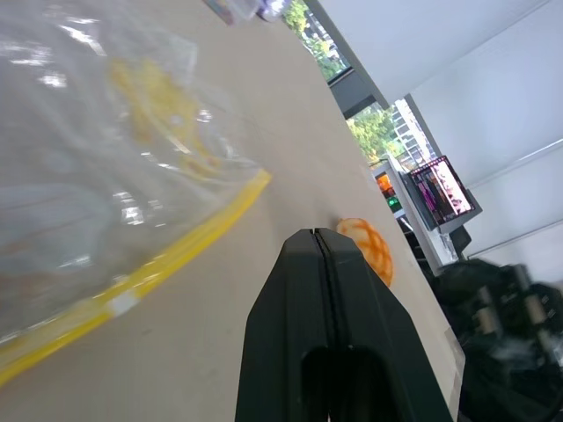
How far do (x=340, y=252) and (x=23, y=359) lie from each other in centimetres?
10.3

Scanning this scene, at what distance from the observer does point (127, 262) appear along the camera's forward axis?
0.478 ft

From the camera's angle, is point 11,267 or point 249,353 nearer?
point 249,353

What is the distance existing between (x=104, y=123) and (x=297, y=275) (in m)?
0.14

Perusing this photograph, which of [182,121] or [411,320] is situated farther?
[182,121]

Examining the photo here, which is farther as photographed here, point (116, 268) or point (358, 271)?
point (116, 268)

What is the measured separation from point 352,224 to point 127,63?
269 millimetres

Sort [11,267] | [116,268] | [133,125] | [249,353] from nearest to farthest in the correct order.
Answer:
[249,353] < [11,267] < [116,268] < [133,125]

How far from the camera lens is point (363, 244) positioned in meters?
0.37

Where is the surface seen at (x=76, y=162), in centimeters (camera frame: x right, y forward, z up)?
(-8.4, 14.1, 2.1)

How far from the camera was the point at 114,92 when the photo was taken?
17.4 centimetres

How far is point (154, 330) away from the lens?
0.477 ft

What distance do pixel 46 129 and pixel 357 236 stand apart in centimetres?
30.1

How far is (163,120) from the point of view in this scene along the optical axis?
198mm

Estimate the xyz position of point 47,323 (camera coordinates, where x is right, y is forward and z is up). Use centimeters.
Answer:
(-7.7, 11.3, -3.7)

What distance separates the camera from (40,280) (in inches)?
4.56

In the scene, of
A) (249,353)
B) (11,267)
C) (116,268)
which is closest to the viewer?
(249,353)

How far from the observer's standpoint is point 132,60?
197 mm

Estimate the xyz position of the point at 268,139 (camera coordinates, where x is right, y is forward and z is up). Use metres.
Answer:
(-0.013, 0.345, 0.073)

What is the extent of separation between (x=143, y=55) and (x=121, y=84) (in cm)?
3.8

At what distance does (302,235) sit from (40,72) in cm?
13.5

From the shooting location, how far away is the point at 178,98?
0.22 m

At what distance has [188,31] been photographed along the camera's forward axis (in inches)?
11.19
